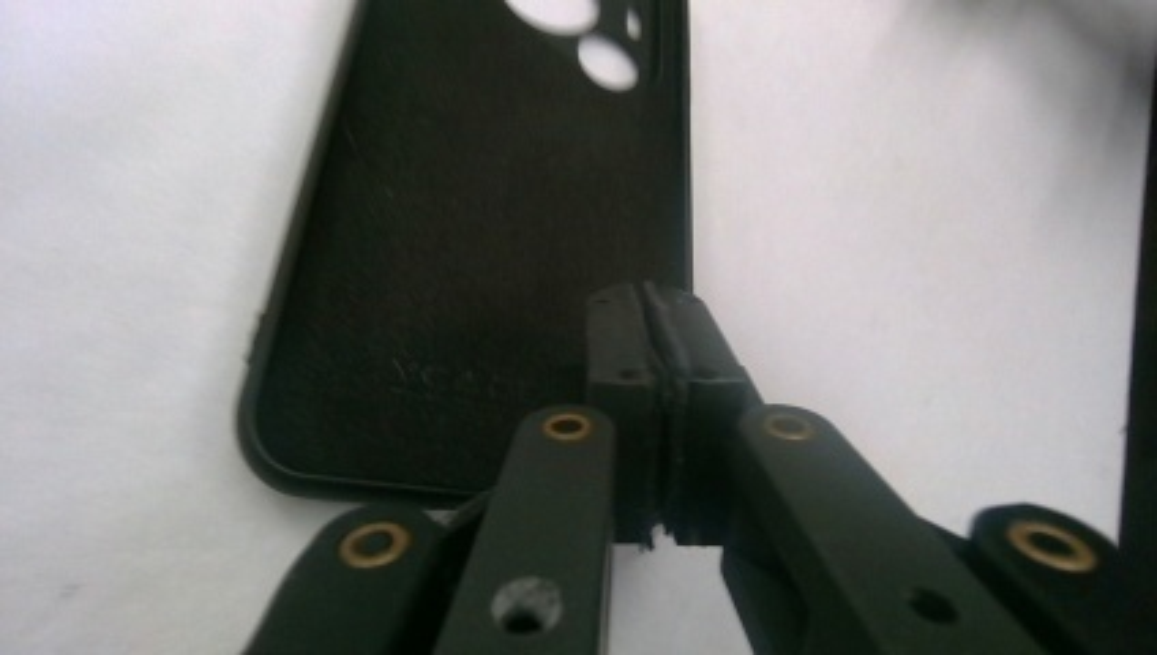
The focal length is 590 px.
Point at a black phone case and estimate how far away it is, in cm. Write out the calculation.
Position in the image: (495, 200)
Edges: (287, 248), (689, 248)
Size in pixels = 689 - 287 = 402 px
Actual size ≈ 8.5 cm
Distance from the camera = focal length * actual size / size in pixels = 590 * 8.5 / 402 = 12.5 cm
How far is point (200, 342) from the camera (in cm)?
9.8
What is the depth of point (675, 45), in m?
0.164
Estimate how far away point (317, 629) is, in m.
0.046
